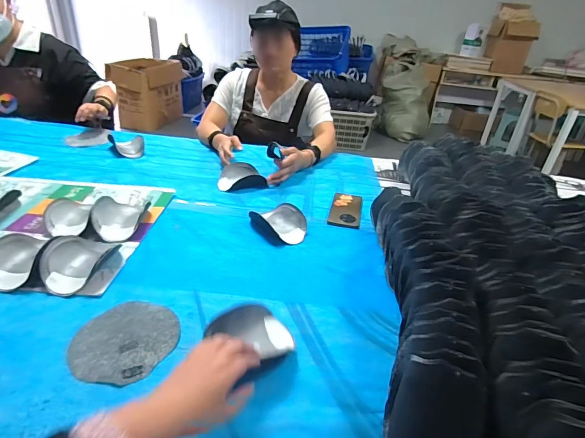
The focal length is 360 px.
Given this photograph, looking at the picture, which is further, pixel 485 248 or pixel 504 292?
pixel 485 248

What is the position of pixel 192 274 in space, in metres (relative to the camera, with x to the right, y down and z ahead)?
(-0.184, 0.103, 0.667)

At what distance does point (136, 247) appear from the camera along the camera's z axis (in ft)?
2.370

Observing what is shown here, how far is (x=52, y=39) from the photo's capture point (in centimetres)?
135.1

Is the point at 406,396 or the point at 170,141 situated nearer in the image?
the point at 406,396

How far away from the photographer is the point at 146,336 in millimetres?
539

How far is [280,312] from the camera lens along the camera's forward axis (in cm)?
60.2

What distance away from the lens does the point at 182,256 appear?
0.711 metres

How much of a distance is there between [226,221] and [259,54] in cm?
73.2

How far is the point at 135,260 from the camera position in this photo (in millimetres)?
689

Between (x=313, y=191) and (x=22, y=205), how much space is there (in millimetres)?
705

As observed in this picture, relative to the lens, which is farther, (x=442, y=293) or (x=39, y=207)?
(x=39, y=207)

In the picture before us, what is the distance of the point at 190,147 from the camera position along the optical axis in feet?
3.948

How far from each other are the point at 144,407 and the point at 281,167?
753 mm

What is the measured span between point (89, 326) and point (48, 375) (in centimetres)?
8.0

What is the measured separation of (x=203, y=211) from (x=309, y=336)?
430 mm

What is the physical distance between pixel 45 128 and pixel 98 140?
24.2cm

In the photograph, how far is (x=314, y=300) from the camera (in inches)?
25.05

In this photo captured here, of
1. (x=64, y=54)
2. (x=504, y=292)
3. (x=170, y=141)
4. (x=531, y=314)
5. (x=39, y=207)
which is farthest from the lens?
(x=64, y=54)

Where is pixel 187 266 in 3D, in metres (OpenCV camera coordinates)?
(-0.200, 0.090, 0.686)

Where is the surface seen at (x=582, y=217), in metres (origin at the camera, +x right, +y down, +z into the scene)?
(0.553, -0.003, 0.689)

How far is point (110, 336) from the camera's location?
1.762ft

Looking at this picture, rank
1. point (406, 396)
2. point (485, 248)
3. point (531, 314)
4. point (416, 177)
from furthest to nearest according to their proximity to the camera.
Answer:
point (416, 177) > point (485, 248) > point (531, 314) > point (406, 396)
